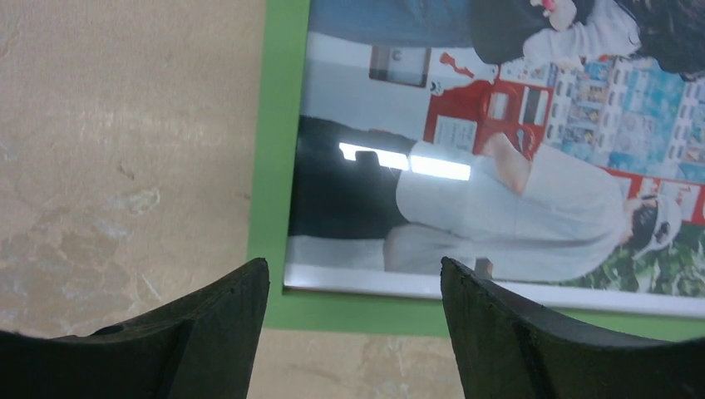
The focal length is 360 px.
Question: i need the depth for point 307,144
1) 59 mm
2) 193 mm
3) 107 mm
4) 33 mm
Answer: 2

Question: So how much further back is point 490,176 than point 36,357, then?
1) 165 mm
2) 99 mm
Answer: 1

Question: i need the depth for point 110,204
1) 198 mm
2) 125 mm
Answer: 1

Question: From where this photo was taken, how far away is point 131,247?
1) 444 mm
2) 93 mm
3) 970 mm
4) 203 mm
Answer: 4

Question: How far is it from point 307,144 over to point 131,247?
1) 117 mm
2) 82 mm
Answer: 1

